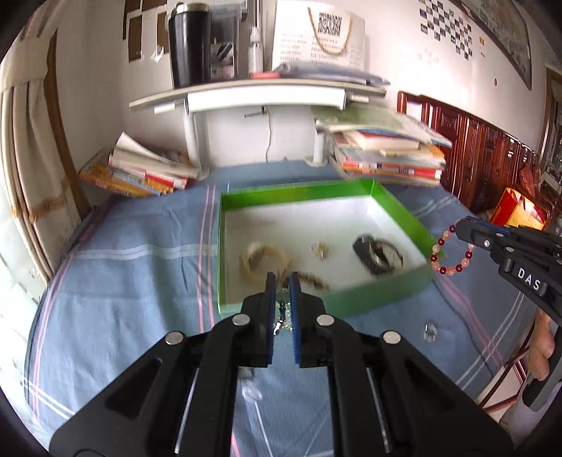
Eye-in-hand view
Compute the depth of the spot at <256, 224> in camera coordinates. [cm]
I'd say 36.9 centimetres.
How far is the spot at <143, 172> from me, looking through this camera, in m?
0.414 metres or so.
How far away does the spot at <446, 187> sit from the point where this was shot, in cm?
79.8 centimetres or so.
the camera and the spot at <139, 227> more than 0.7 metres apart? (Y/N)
N
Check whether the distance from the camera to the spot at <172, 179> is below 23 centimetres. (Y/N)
N
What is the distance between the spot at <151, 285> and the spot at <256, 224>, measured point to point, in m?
approx 0.201 metres
